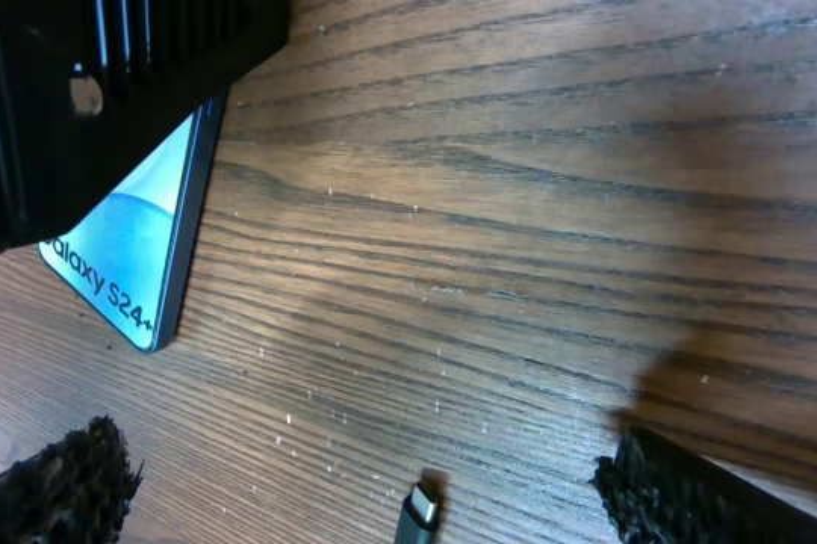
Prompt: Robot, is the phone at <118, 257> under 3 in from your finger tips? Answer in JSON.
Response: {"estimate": false}

